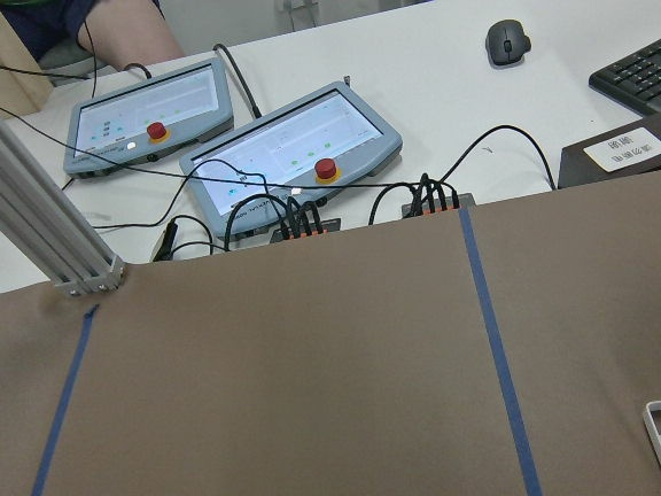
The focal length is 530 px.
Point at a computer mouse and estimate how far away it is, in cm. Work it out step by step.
Location: (506, 43)
Opposite edges: (487, 48), (526, 35)
Size in the image = sqrt((526 - 487)^2 + (48 - 35)^2) = 41 px
Physical size: about 6.5 cm
Depth = focal length * physical size / size in the image = 530 * 6.5 / 41 = 84.0 cm
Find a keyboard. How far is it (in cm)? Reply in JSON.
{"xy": [646, 80], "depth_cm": 75.9}
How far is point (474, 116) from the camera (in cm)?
80.8
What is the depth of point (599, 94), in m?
0.785
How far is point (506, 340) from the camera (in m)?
0.447
